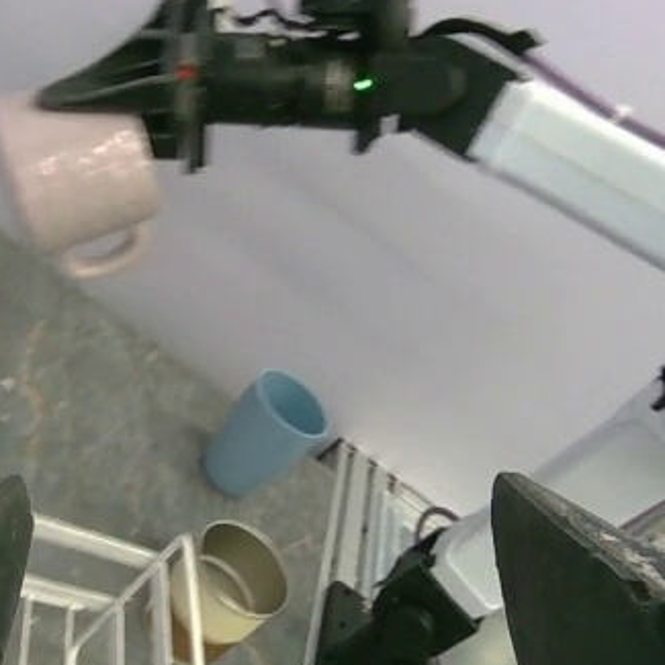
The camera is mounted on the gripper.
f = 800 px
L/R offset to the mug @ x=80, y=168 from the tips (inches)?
left 4.2 in
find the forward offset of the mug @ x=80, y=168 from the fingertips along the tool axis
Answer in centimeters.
about 31.9 cm
